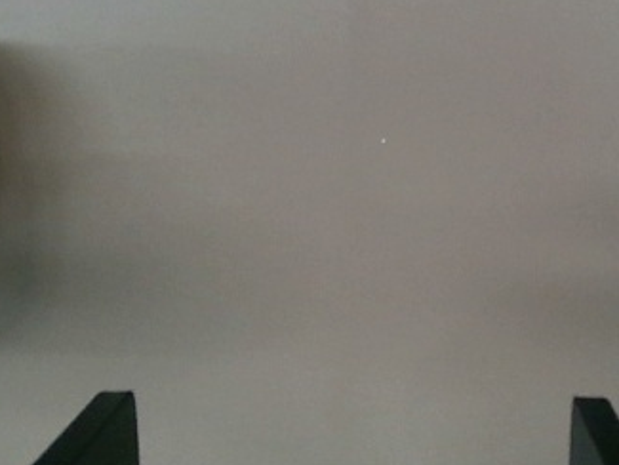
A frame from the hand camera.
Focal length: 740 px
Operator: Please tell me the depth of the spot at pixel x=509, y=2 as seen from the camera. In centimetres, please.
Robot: ~52.9 centimetres
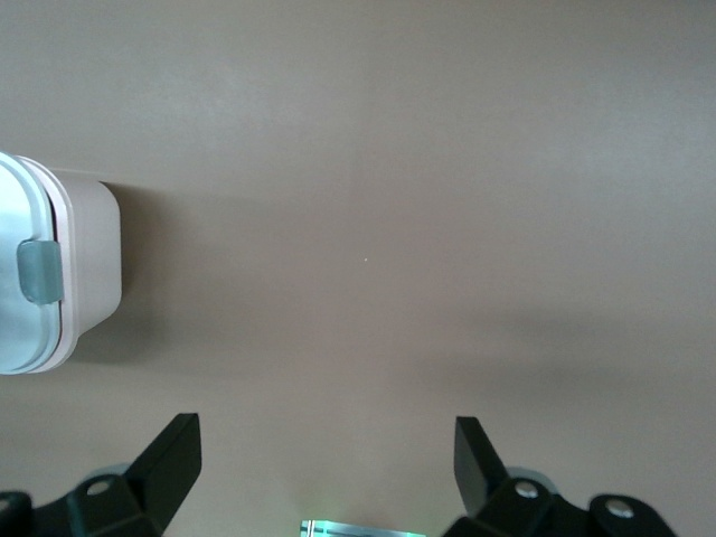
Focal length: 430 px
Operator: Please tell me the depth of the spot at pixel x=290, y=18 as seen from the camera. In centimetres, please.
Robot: ~52.8 centimetres
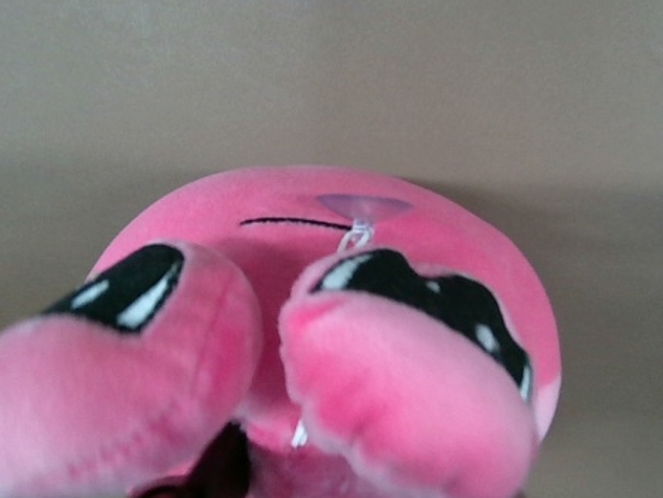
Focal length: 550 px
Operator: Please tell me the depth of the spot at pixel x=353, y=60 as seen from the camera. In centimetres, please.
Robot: ~24.3 centimetres
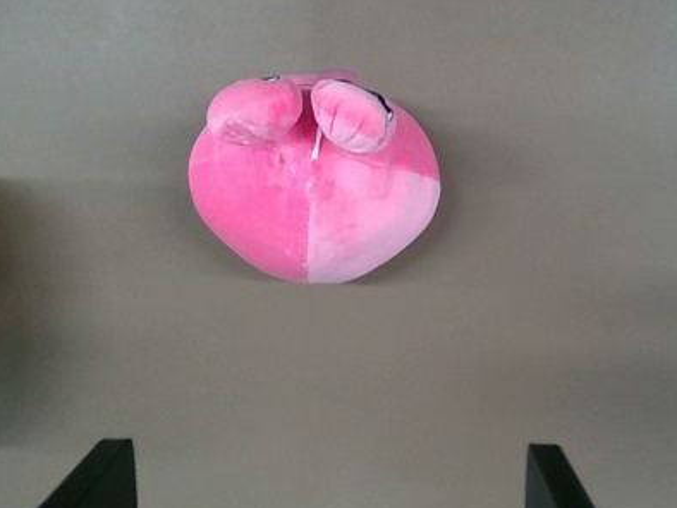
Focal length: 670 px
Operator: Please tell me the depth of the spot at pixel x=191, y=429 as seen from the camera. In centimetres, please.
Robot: ~63.6 centimetres
